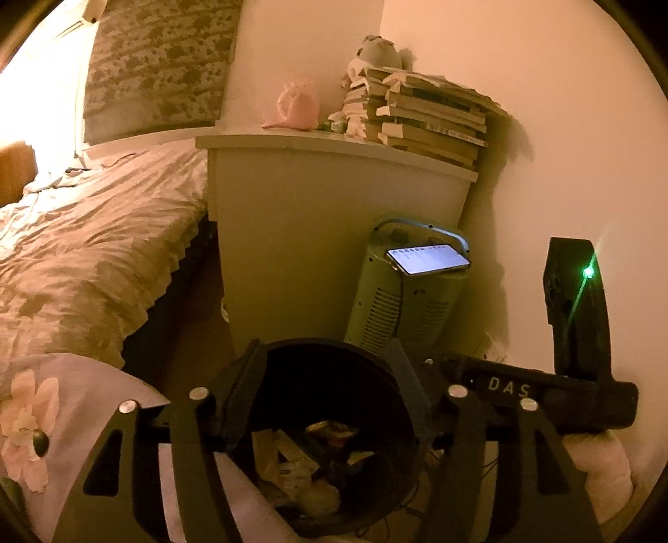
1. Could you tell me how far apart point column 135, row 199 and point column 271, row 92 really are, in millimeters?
about 1012 mm
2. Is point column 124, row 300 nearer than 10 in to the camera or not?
no
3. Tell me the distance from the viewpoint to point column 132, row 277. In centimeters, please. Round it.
about 52 cm
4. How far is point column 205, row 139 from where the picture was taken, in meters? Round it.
about 0.38 m
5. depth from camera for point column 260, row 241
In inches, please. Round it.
about 21 in
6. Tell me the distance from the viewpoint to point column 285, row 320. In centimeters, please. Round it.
about 67 cm
